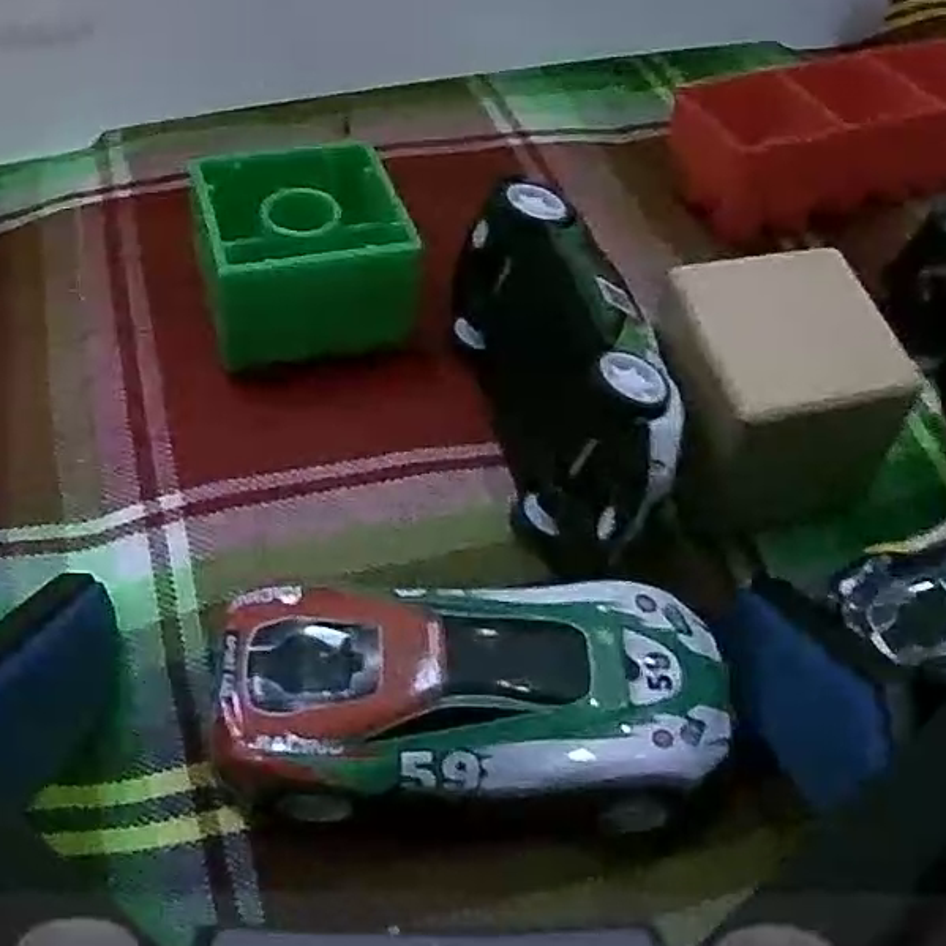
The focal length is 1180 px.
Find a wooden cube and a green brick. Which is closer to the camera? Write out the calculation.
Wooden cube: at (796, 376), depth ≈ 15.1 cm
Green brick: at (302, 253), depth ≈ 18.1 cm
Comparison: 15.1 < 18.1
Closer to the camera: wooden cube
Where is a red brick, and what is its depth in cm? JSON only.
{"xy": [836, 131], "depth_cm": 20.2}
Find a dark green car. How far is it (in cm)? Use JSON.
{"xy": [575, 376], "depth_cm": 15.3}
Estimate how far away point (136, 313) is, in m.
0.196
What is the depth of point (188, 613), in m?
0.152
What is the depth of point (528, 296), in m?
0.169
